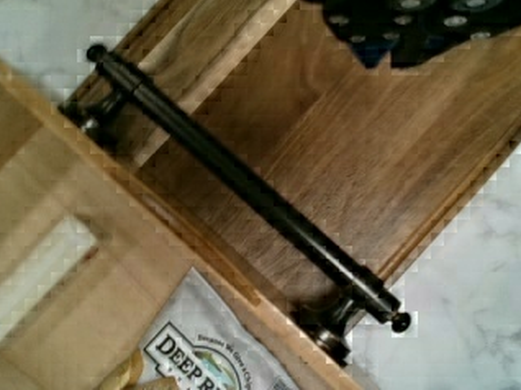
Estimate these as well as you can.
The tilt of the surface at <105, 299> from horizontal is 4 degrees.
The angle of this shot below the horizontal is 86 degrees.
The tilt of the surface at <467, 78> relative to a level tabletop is 3 degrees.
